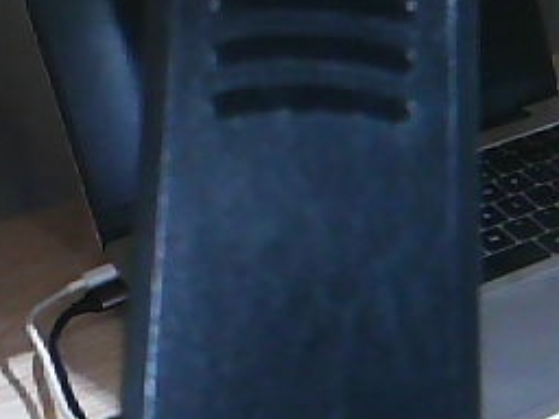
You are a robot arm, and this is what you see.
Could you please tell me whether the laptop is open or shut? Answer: It is open.
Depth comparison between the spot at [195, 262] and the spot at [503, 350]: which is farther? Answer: The spot at [503, 350]
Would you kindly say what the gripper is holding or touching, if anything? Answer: It isn't clear from this view.
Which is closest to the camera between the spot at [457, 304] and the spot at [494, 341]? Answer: The spot at [457, 304]
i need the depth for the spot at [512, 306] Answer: 51.4 centimeters
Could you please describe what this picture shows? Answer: A dark blue piece with curved slots fills the middle of the view, in front of a laptop on a wooden surface with a white cable and a black cable at the left.
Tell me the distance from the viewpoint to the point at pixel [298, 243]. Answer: 9.2 centimeters
